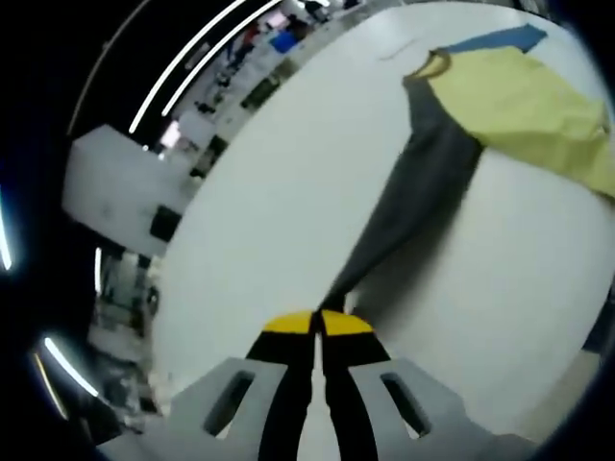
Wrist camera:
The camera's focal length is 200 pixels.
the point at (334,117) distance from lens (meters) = 0.4
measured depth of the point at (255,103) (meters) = 2.5
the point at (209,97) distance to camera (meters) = 4.7
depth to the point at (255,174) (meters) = 0.5
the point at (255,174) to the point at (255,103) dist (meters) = 2.8
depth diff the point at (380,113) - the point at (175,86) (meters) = -3.6
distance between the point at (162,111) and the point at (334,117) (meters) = 6.7
